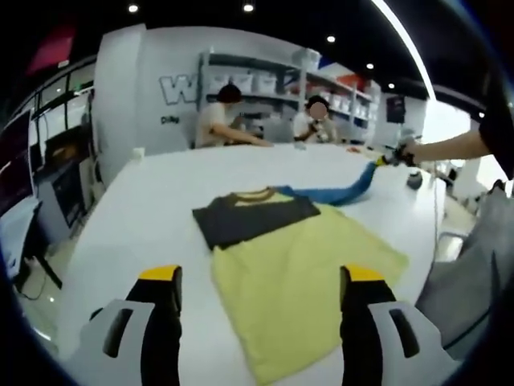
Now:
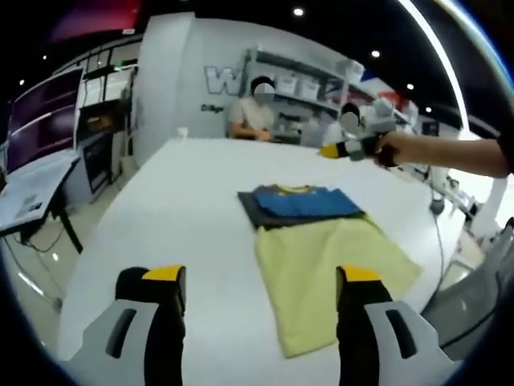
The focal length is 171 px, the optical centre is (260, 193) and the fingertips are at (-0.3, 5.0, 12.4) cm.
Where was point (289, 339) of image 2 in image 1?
[259, 367]
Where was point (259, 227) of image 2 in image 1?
[214, 247]
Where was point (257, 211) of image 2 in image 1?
[212, 229]
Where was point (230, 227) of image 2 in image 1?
[187, 252]
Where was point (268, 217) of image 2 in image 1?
[224, 234]
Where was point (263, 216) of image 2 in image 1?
[218, 234]
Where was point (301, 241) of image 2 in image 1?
[263, 254]
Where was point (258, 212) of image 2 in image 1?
[213, 230]
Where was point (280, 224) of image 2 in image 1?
[238, 239]
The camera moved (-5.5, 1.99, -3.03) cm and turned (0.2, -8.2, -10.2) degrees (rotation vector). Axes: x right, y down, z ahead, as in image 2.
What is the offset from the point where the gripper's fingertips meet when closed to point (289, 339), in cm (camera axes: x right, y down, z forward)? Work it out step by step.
In image 1: (259, 367)
Lens distortion: too large to triangulate
Depth ~ 15.3 cm
Right of the camera ~ 3.6 cm
Down from the camera ~ 18.2 cm
Offset = (right, down, depth) - fingertips = (3.6, 18.2, 15.3) - (-0.3, 5.0, 12.4) = (3.9, 13.2, 2.9) cm
Between the fingers? no
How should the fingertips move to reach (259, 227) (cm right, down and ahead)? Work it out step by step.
In image 1: (214, 247)
Lens distortion: too large to triangulate
Depth ~ 33.3 cm
Right of the camera = (x - centre x) * depth / focal length = (259 - 260) * 33.3 / 171 = -0.2 cm
Down from the camera = (y - centre y) * depth / focal length = (227 - 193) * 33.3 / 171 = 6.6 cm
Offset = (right, down, depth) - fingertips = (-0.2, 6.6, 33.3) - (-0.3, 5.0, 12.4) = (0.1, 1.6, 20.9) cm
Between the fingers? no
